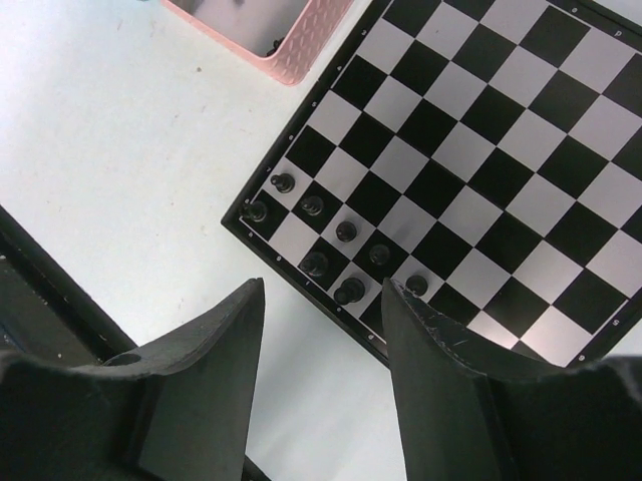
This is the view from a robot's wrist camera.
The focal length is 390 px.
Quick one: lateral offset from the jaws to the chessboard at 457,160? To be in line with the chessboard at 457,160, the fingertips should slide 9.6 cm right.
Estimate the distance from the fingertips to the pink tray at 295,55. The gap between the jaw tips and the pink tray at 295,55 is about 22.1 cm.
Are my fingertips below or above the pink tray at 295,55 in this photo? The fingertips appear below the pink tray at 295,55 in the photo.
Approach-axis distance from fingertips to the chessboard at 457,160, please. Looking down the gripper's axis, the fingertips are behind the chessboard at 457,160 by 14.0 cm.
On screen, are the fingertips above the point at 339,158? No.
